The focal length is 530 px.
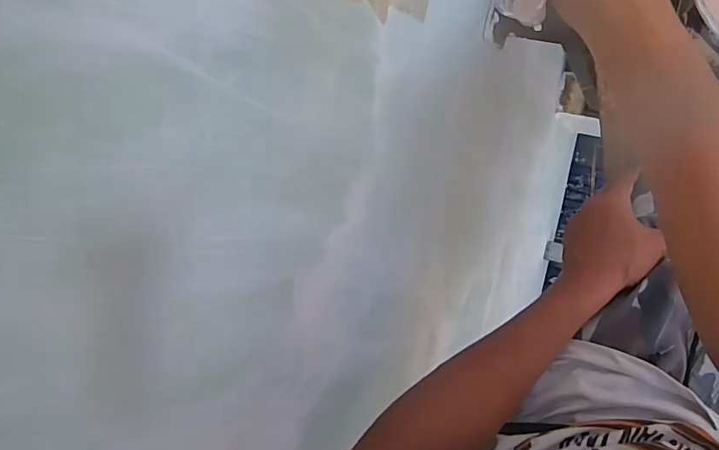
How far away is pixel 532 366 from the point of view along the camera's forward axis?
41.6cm

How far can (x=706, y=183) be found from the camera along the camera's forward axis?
8.19 inches

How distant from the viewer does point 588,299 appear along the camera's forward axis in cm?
42.3

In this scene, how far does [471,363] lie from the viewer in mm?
410

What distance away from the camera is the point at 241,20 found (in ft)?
0.909

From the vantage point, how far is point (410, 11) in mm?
471

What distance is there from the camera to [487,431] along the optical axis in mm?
406
